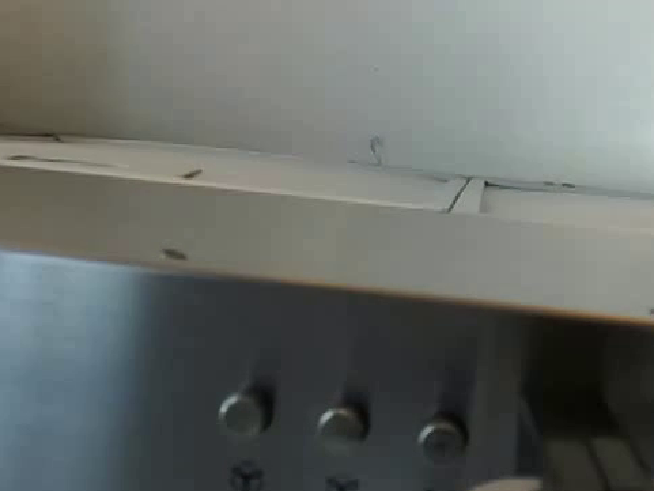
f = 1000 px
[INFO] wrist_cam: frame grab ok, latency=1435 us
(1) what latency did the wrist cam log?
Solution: It logged a latency of 1435 us.
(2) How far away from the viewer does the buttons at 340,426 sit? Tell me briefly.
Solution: From the lens, the buttons at 340,426 is about 7.2 in away.
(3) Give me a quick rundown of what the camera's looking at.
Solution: It's a tilted, slightly blurry close-up of a brushed-metal panel with three round silver buttons and dark symbols below at least two of them. Above the panel is a light ledge with a few dark specks or marks, then a plain pale surface. The bottom right corner is dark and hard to make out.
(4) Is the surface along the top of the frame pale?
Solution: Yes, it's a pale off-white or grey.
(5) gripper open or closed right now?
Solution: Can't tell from this frame, no jaws are clearly visible.
